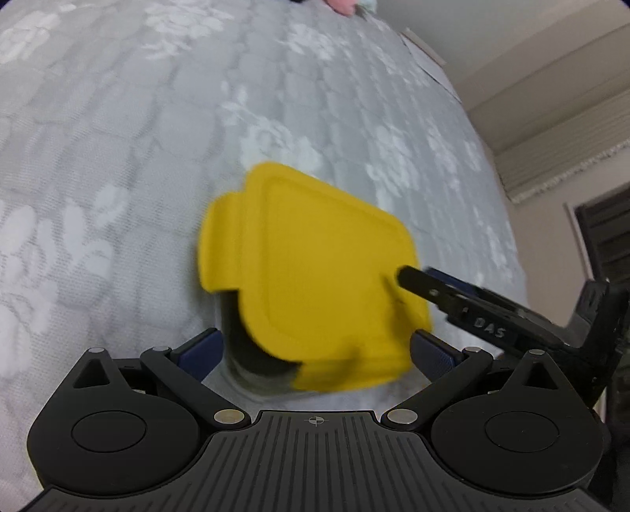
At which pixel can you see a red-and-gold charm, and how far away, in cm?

I can't find the red-and-gold charm in this picture.

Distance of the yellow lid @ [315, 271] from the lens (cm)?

It's roughly 20.3 cm from the lens.

